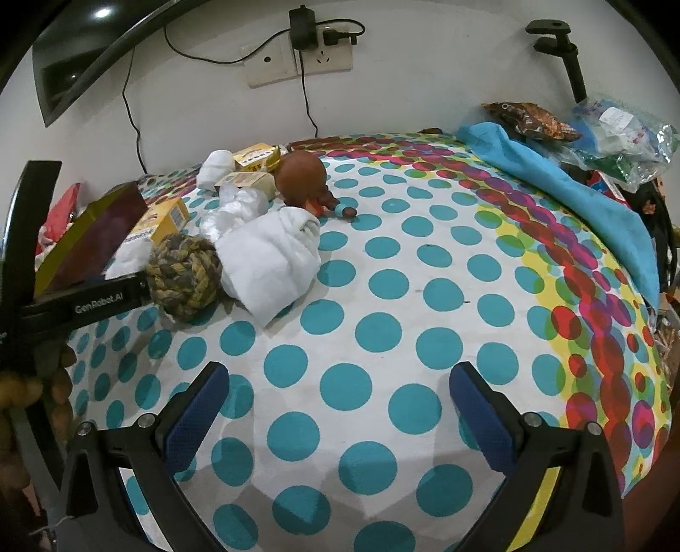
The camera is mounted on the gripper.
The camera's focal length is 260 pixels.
Is the white cloth at (x=270, y=259)'s width under 4 cm?
(a) Yes
(b) No
b

Looking at this photo, is the blue cloth at (x=499, y=146) or the brown toy farther from where the picture was taken?
(a) the blue cloth
(b) the brown toy
a

Tell me which of the yellow box at (x=249, y=159) and the white cloth at (x=270, y=259) sits nearer to the lens.
(a) the yellow box
(b) the white cloth
b

